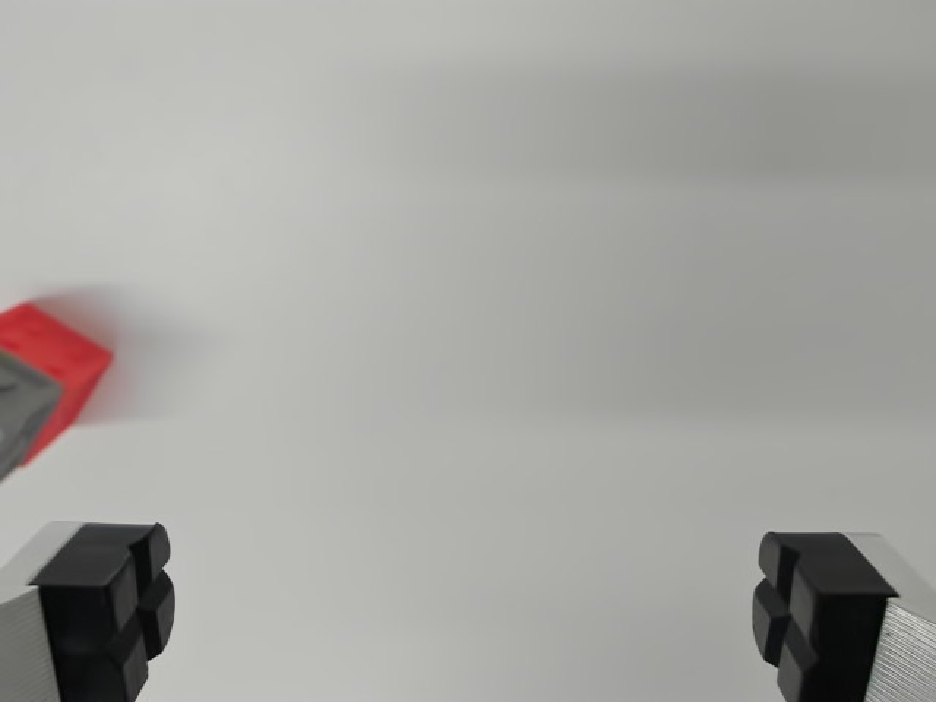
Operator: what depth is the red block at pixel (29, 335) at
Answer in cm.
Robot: 38.5 cm.
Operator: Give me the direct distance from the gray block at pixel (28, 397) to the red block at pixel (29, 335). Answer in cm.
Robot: 5.5 cm.
